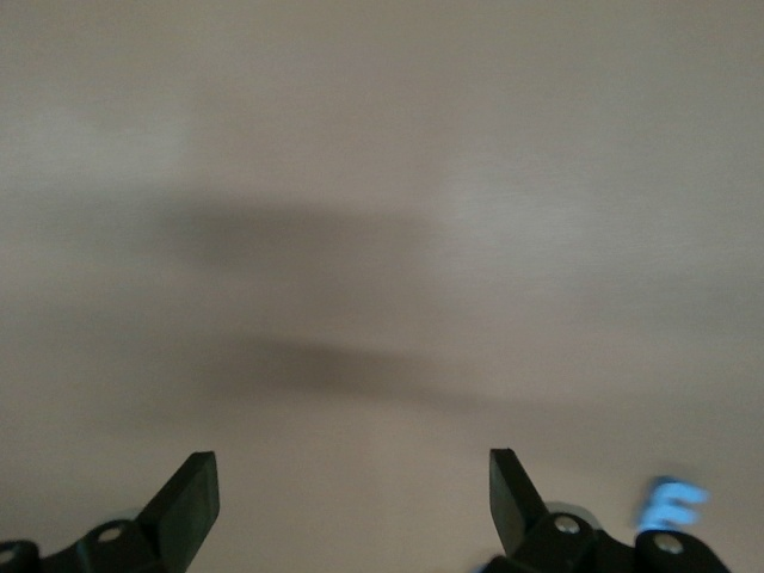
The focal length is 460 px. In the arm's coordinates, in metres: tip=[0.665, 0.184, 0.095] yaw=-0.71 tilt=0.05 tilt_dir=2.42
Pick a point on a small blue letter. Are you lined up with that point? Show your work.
Small blue letter: at (667, 505)
Where the gripper would land: (372, 373)
Gap right in the image: about 0.171 m
Gap up in the image: about -0.081 m
Image right, in the arm's axes = (cos(yaw), sin(yaw)) = (cos(-0.71), sin(-0.71)) = (0.758, -0.652)
Image up, in the arm's axes = (-sin(yaw), cos(yaw)) = (0.652, 0.758)
Move = gap right * image right + gap up * image up = 0.171 * (0.758, -0.652) + (-0.081) * (0.652, 0.758) = (0.077, -0.173) m
Target = tip + move = (0.665, 0.184) + (0.077, -0.173) = (0.742, 0.011) m
Distance to move = sqrt(0.077^2 + (-0.173)^2) = 0.189 m
Lined up (within 0.02 m)? 0.189 >= 0.02, so no
